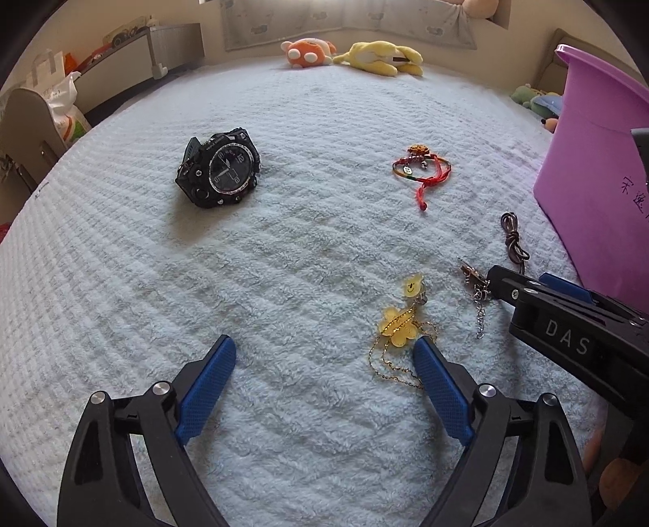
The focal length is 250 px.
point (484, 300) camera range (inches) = 5
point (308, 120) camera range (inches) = 10
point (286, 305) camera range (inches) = 5
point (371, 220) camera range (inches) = 6
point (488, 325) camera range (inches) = 5
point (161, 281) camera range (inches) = 5
